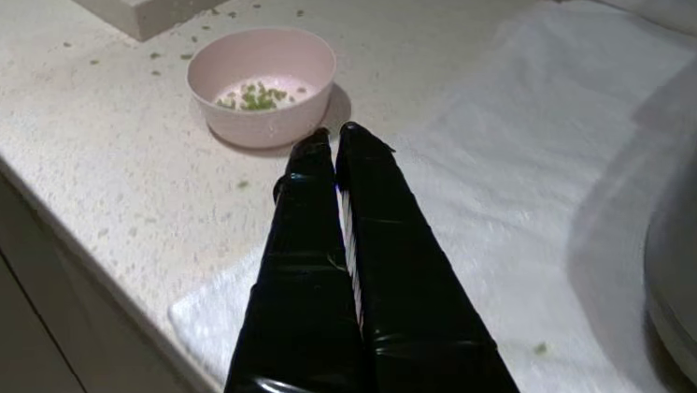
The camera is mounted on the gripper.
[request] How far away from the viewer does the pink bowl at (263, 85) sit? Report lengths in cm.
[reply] around 53.3 cm
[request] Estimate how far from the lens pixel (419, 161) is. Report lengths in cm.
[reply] around 45.9 cm
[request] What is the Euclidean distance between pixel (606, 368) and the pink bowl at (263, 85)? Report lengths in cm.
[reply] around 34.9 cm
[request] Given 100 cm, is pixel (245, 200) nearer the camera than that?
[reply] yep
